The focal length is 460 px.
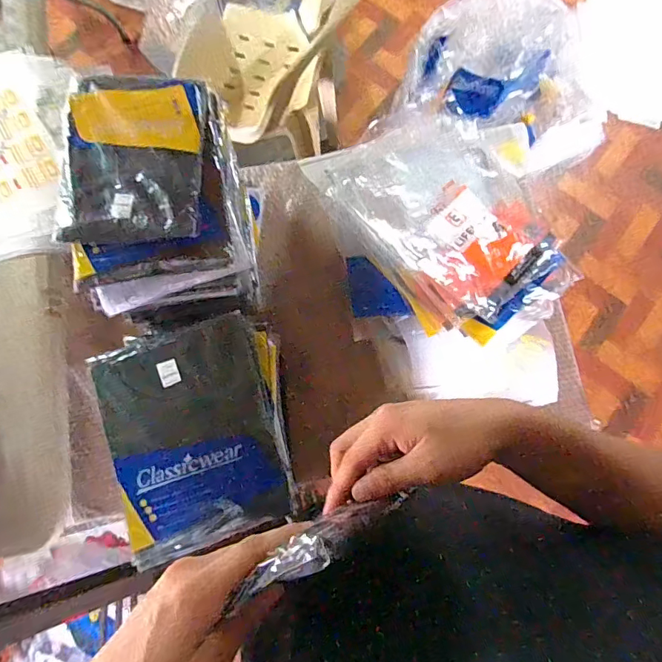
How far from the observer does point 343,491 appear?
30.8 cm

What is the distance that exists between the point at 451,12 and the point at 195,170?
0.920 m

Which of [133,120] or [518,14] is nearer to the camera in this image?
[133,120]

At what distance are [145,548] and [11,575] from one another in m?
0.982

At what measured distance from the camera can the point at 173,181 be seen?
61.7cm

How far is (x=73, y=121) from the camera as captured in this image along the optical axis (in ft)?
2.125

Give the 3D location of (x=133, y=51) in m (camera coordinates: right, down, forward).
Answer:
(-0.824, -1.169, 1.926)

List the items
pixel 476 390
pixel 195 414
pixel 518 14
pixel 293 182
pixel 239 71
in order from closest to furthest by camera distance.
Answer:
pixel 195 414, pixel 476 390, pixel 293 182, pixel 518 14, pixel 239 71

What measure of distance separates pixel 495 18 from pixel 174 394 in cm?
118.1

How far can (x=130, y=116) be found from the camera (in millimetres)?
647

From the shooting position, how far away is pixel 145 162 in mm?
628

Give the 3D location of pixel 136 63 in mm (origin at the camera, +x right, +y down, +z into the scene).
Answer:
(-818, -1124, 1934)

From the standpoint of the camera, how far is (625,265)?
5.362 feet

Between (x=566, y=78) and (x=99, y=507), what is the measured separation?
1453 mm

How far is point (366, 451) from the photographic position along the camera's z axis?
312 mm

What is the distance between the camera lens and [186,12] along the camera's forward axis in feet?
6.248

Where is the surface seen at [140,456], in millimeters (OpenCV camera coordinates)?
(-258, 170, 622)

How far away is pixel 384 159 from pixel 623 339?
1.337m

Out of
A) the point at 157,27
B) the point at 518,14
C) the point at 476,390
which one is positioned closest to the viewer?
the point at 476,390

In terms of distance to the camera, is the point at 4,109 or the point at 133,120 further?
the point at 4,109

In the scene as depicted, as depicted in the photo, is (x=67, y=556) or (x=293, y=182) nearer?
(x=293, y=182)

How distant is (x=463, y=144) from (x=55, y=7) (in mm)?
1957

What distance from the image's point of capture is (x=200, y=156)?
0.624 m
